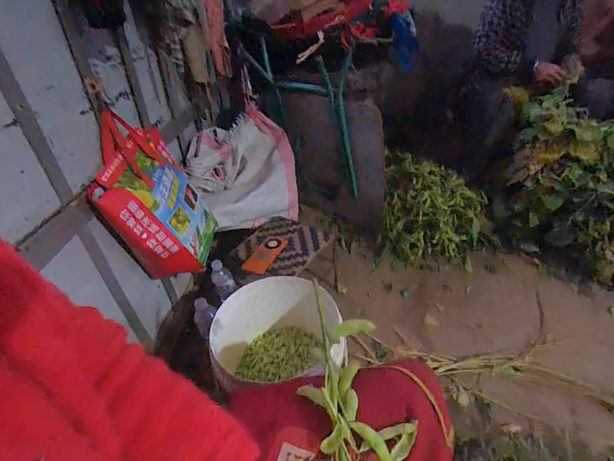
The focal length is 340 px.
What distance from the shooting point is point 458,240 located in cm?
120.5

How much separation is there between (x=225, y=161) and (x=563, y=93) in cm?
115.5

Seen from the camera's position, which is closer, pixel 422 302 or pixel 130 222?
pixel 130 222

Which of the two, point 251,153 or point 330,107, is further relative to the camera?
point 251,153

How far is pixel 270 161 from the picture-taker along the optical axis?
1155 mm

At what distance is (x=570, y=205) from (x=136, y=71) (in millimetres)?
1347

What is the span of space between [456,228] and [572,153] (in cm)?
42.7

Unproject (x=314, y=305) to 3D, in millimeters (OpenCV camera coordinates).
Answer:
(18, 179, 810)

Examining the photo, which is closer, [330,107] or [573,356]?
[330,107]

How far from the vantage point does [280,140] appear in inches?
44.93

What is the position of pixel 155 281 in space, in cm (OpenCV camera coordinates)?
(-41.2, 14.0, 91.7)

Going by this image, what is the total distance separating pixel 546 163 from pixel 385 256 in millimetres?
628

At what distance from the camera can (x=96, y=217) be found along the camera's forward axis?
68.3 centimetres

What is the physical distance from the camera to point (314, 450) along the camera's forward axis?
35.8 centimetres

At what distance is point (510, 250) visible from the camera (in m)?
1.220

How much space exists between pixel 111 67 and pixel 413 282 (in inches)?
41.47

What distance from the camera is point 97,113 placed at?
668 mm

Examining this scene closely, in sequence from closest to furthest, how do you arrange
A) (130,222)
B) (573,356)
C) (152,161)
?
(130,222)
(152,161)
(573,356)

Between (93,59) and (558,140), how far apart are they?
1346 millimetres

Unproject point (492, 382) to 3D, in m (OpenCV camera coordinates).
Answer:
(0.456, 0.373, 0.827)

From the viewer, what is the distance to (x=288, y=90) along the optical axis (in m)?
1.029

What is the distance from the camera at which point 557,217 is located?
114.1 cm

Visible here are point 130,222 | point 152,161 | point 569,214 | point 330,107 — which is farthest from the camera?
point 569,214
